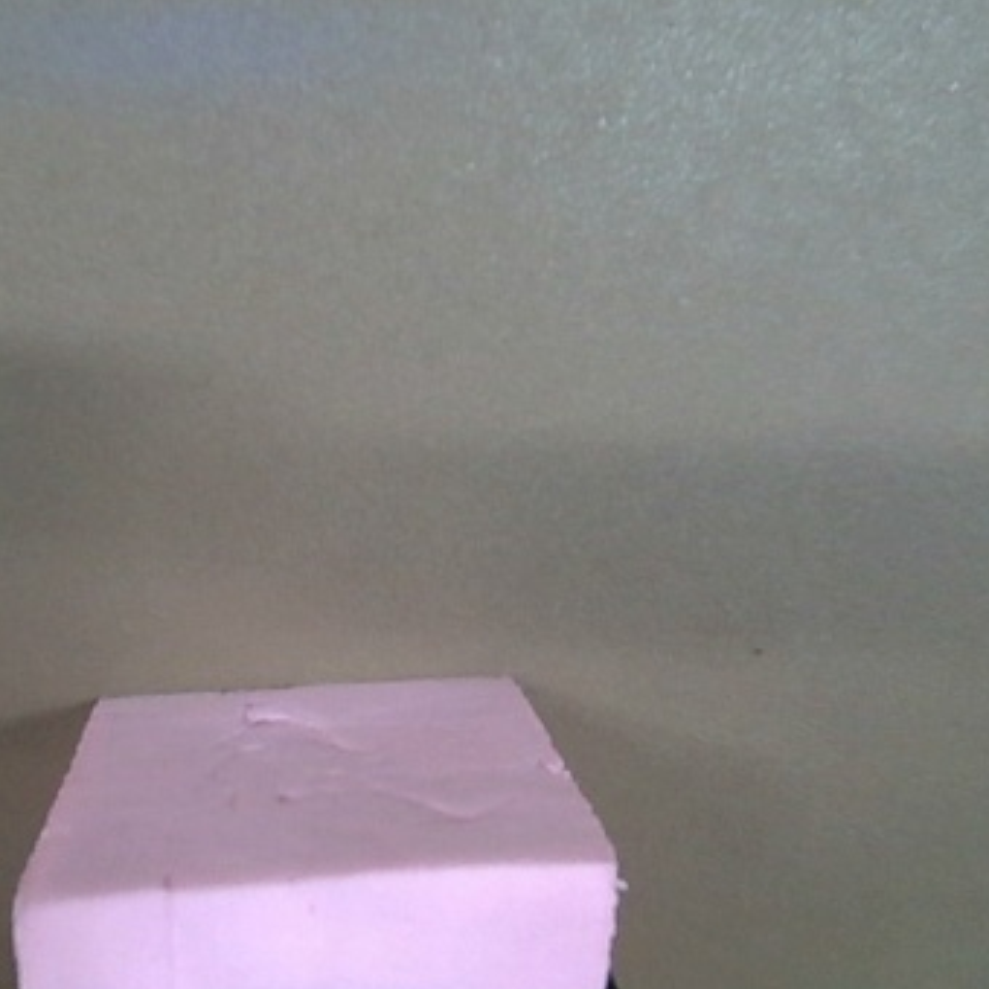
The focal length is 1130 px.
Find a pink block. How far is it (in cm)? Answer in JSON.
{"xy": [315, 911], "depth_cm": 10.5}
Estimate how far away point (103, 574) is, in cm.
16.4
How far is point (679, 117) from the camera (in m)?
0.156
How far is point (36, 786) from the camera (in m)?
0.172
